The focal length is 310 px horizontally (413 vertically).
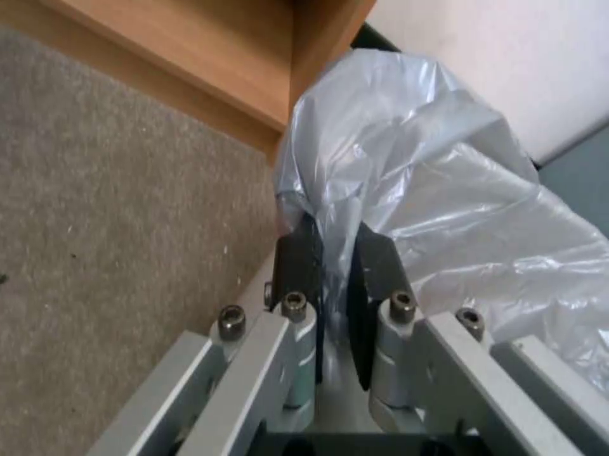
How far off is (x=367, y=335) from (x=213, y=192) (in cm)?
33.0

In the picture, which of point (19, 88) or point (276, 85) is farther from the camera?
point (276, 85)

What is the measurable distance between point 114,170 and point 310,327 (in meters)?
0.34

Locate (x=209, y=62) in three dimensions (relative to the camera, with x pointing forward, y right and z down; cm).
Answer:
(38.6, -11.8, -15.6)

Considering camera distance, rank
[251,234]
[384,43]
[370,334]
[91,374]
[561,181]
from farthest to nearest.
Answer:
[561,181]
[384,43]
[251,234]
[91,374]
[370,334]

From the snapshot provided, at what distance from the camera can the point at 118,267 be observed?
12.16 inches

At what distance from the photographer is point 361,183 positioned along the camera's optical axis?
12.7 cm

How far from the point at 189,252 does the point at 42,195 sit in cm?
14.1

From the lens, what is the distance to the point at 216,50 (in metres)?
0.40

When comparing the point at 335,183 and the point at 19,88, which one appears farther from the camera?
the point at 19,88

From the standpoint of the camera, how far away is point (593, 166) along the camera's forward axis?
80.6 cm

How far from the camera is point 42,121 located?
32.1 cm

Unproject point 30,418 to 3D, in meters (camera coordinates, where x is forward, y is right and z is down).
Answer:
(0.247, -0.220, 0.116)

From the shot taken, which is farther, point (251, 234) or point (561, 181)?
point (561, 181)

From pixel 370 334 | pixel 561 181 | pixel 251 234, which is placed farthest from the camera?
pixel 561 181

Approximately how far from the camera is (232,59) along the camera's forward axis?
408mm

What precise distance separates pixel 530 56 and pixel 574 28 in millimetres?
76

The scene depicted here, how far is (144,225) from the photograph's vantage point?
13.21 inches

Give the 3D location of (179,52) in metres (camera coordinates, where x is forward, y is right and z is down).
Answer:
(0.368, -0.149, -0.158)

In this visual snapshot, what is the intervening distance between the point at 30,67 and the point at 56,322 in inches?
8.60

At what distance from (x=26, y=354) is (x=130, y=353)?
0.08 metres

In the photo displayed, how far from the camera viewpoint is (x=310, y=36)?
411 millimetres

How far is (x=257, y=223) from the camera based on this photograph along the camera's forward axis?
419 millimetres
